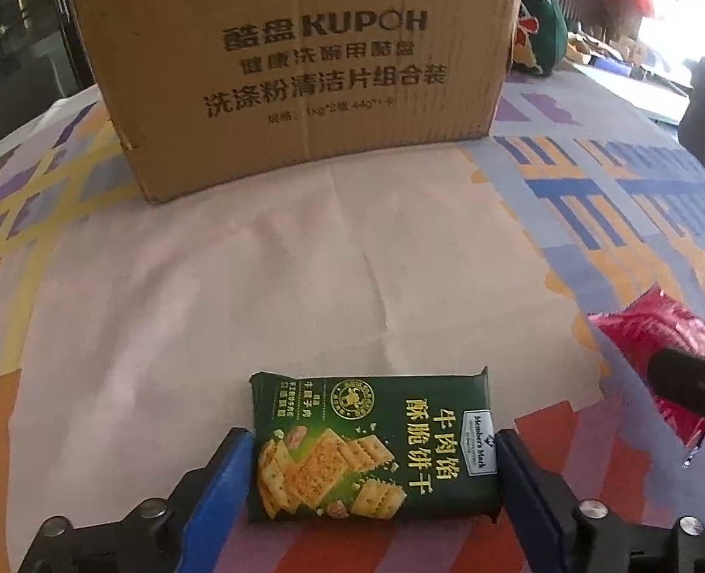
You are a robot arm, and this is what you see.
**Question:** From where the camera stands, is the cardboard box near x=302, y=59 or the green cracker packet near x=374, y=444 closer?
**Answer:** the green cracker packet

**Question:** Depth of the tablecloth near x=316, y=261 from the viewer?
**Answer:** around 17.1 centimeters

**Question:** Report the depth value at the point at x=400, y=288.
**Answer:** around 15.9 centimeters

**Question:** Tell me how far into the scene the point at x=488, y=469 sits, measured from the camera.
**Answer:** around 9.7 centimeters

